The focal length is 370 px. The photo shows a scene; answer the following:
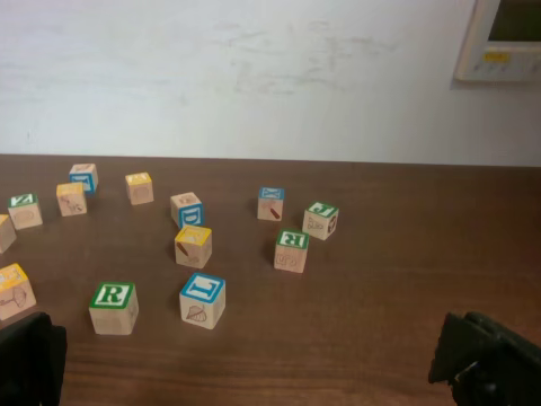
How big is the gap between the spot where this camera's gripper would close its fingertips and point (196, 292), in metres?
0.22

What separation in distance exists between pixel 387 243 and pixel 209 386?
277 millimetres

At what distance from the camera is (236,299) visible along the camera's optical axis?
349 mm

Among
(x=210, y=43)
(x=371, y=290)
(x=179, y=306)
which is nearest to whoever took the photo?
(x=179, y=306)

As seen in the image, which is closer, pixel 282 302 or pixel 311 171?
pixel 282 302

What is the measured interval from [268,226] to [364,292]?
0.479 ft

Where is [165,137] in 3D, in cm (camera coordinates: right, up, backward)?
(-18.1, 11.3, -61.1)

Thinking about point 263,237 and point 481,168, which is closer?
point 263,237

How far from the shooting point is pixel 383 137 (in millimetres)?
648

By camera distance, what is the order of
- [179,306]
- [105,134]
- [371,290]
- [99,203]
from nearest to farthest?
[179,306]
[371,290]
[99,203]
[105,134]

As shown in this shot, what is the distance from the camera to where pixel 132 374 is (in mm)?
268

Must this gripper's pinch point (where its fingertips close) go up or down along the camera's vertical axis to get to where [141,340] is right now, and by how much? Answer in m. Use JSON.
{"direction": "down", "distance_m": 0.080}

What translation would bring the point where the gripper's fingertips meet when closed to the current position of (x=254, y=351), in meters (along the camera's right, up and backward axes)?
(-0.004, -0.087, -0.205)

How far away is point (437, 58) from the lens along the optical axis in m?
0.59

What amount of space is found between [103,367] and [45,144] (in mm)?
477

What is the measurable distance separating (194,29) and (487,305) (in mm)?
507

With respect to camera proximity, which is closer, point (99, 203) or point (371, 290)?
point (371, 290)

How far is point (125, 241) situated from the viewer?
1.355 feet

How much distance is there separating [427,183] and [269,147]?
0.859 feet

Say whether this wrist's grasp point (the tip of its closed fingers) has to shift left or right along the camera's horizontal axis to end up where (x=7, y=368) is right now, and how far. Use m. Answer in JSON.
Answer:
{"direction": "left", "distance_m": 0.039}

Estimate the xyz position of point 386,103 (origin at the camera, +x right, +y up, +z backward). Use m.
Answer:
(0.187, 0.163, -0.618)

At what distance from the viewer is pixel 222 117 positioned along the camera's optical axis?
0.60 metres

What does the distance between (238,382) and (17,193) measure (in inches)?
16.76

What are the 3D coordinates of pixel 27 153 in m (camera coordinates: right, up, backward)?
(-0.429, 0.087, -0.603)

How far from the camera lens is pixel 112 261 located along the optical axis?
38.1cm

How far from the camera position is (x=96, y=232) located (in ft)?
1.39

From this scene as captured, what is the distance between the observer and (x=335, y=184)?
0.58 metres
